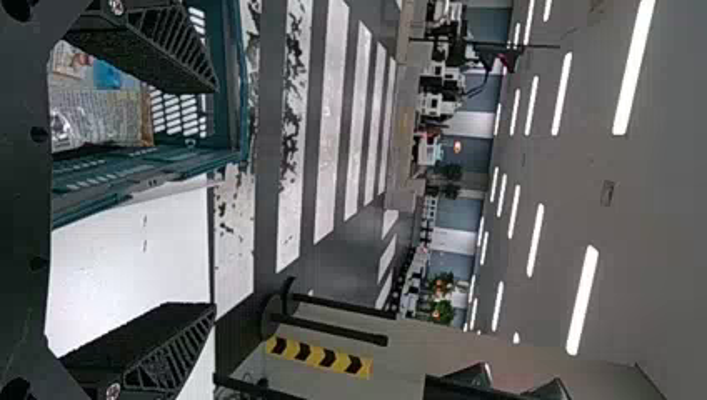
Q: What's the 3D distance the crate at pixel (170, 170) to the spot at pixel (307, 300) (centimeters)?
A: Approximately 273 centimeters.
